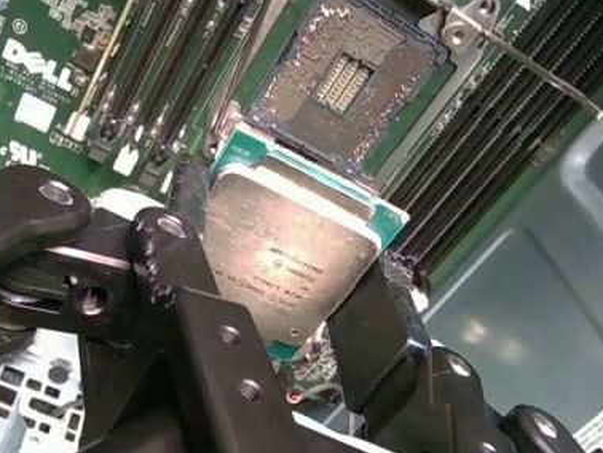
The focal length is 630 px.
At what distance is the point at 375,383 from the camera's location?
0.421 ft

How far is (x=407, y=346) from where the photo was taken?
0.125 metres

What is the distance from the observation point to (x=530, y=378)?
22.2 centimetres

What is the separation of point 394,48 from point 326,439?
0.568 feet

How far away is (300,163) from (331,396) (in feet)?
0.646

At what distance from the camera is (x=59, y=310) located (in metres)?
0.105

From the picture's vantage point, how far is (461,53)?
0.773 feet

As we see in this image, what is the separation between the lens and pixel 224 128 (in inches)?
9.44

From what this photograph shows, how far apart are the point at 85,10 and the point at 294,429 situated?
19.0 centimetres

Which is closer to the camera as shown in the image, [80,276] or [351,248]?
[80,276]

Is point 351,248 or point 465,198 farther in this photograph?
point 465,198

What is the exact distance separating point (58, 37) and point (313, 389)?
0.196m

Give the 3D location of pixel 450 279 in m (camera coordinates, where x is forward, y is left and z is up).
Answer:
(0.286, -0.065, -0.024)

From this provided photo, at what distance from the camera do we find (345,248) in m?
0.149

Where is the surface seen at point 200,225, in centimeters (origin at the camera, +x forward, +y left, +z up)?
(12.4, 2.0, 0.0)

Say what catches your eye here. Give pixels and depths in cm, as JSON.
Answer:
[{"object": "cpu", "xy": [292, 257], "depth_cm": 15.0}]

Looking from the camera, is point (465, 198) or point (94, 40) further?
point (465, 198)

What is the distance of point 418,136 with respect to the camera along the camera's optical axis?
0.252 meters
